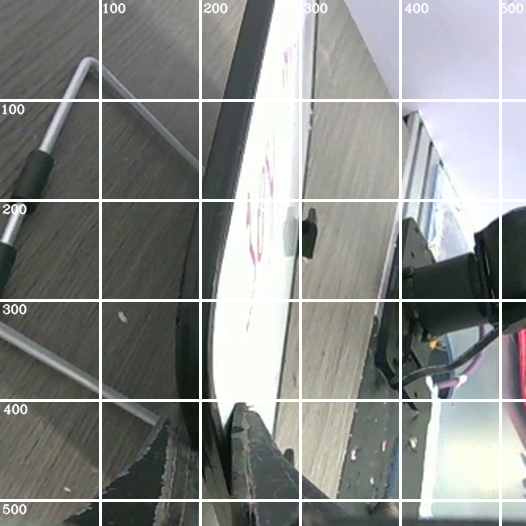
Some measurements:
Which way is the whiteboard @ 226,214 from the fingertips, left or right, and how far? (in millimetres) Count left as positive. -4
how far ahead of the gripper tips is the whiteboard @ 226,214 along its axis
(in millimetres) 6
